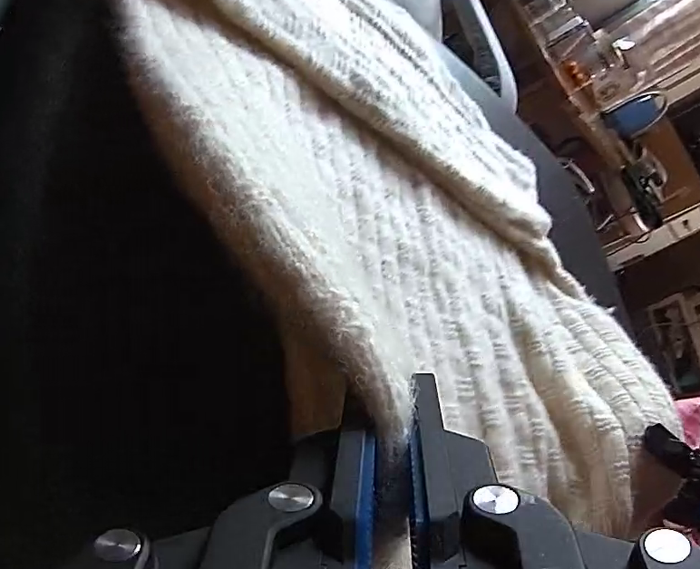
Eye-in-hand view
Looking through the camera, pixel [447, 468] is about 9.3 centimetres away.
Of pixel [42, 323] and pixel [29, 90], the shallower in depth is pixel [42, 323].
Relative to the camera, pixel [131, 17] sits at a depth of 20.4 centimetres.
